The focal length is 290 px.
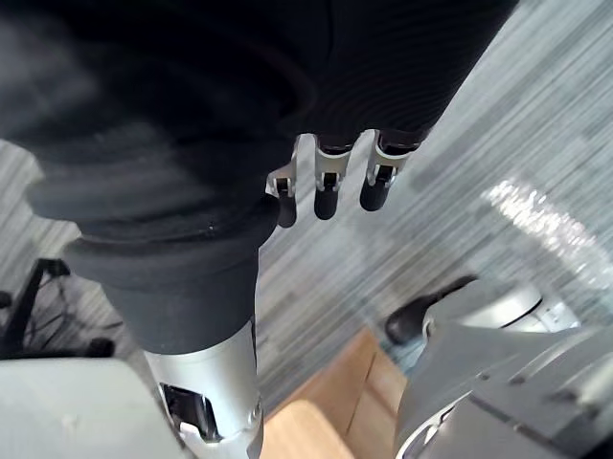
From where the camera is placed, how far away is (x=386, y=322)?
0.56m

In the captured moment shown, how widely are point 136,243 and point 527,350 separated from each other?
190 millimetres

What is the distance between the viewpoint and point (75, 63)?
0.04 meters

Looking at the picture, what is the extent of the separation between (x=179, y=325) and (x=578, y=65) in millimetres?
756

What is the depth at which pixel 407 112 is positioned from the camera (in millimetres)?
81

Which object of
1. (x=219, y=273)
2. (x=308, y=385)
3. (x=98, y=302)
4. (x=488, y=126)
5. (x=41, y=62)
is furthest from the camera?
(x=98, y=302)

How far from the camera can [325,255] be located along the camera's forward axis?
614 mm

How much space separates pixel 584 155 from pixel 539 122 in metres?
0.09

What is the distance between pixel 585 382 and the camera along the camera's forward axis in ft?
0.36

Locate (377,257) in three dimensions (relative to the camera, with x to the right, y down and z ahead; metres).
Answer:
(0.159, 0.034, 0.583)

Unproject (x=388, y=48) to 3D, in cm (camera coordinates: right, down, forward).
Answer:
(1.9, -4.1, 6.2)

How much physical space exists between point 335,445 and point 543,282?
0.49m

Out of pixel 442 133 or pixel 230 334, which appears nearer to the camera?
pixel 230 334

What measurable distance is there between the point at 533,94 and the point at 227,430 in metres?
0.70

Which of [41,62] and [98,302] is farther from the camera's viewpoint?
[98,302]

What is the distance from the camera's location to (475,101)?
1.785 feet

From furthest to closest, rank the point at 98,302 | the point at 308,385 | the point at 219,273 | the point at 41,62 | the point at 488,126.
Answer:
the point at 98,302, the point at 488,126, the point at 308,385, the point at 219,273, the point at 41,62

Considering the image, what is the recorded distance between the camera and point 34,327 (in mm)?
852

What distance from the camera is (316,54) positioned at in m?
0.06

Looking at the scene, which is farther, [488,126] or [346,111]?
[488,126]

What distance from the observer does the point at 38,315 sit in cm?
84.9

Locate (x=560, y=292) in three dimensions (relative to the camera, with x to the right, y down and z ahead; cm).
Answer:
(44.6, 8.8, 49.0)

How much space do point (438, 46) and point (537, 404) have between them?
139 mm
